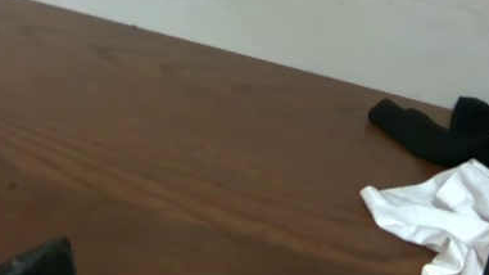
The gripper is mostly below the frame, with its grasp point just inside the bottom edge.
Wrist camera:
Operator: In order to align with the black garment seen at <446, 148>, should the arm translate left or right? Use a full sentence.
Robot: To grasp the black garment seen at <446, 148>, the jaws have to slide right.
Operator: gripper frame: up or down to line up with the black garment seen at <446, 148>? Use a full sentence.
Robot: For pointing at the black garment seen at <446, 148>, the required vertical shift in the gripper's own frame is down.
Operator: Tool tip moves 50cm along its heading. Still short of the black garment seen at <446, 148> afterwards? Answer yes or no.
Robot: no
